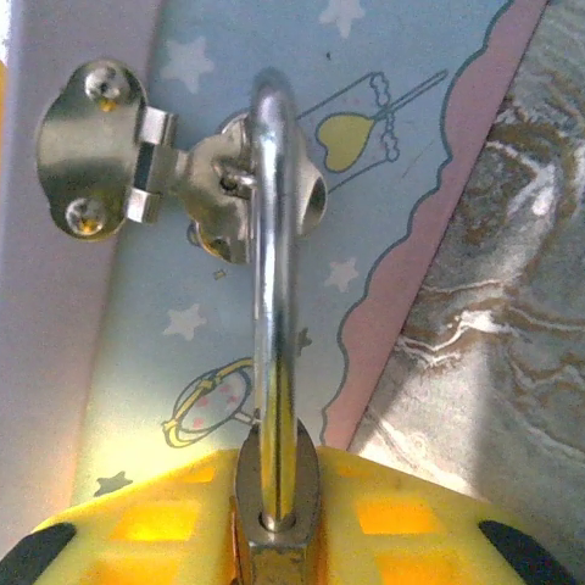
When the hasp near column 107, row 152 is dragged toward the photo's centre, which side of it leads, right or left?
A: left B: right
B
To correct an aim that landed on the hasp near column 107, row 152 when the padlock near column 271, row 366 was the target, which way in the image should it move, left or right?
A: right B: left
A
